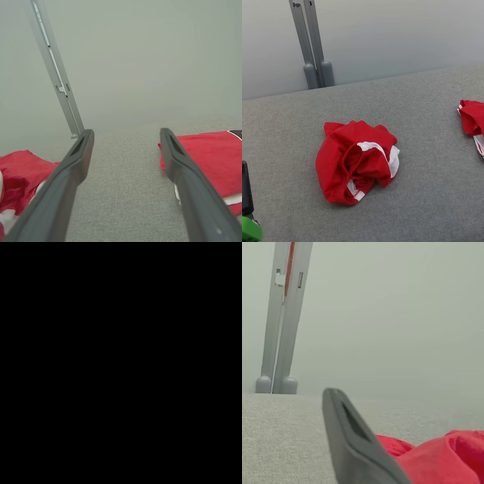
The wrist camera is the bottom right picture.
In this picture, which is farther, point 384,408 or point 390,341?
point 390,341

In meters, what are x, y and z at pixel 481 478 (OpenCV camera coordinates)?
(0.084, 0.086, 0.274)

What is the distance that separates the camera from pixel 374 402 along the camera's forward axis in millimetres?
538

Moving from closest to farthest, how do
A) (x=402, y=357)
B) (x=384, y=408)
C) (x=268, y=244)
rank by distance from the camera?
(x=384, y=408)
(x=268, y=244)
(x=402, y=357)

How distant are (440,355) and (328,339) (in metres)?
0.316

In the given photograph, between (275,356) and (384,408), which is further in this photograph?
(275,356)

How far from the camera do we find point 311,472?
13.07 inches

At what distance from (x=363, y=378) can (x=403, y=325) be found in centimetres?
16.5

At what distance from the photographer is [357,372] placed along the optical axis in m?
0.896

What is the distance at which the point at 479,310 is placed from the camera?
95.2 centimetres

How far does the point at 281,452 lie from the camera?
0.347m

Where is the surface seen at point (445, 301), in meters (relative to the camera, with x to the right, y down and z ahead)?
(0.192, -0.148, 0.903)

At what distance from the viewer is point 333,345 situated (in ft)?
2.737

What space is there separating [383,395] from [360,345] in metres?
0.177

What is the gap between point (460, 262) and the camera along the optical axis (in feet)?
2.856

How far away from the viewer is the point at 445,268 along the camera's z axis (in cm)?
86.1

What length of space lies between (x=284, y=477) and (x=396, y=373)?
2.147 ft

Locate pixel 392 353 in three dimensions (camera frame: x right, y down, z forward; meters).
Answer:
(0.072, -0.024, 0.911)

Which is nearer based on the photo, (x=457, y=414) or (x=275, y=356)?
(x=457, y=414)

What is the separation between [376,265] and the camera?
0.788 metres

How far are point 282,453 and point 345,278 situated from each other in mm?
519

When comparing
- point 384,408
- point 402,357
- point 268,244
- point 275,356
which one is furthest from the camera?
point 402,357

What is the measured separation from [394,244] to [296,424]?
1.728 ft
